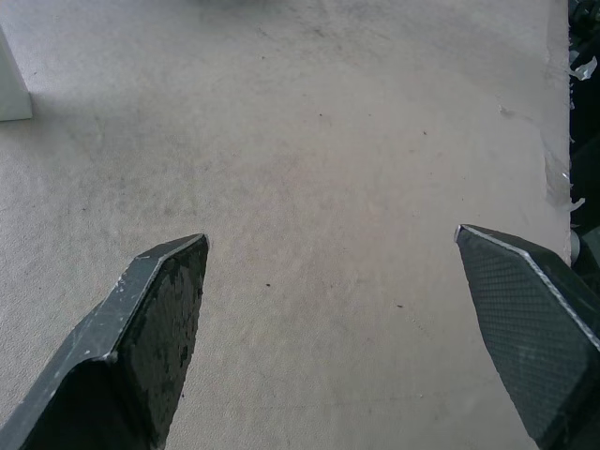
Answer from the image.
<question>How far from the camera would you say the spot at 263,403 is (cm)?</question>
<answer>12.1cm</answer>
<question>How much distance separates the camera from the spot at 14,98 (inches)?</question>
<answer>6.0in</answer>
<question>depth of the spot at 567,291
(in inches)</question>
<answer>2.5in</answer>
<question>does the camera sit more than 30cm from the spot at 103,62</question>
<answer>No</answer>
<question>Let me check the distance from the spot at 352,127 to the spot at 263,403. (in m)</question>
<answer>0.144m</answer>
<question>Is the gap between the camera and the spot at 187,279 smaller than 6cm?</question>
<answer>No</answer>
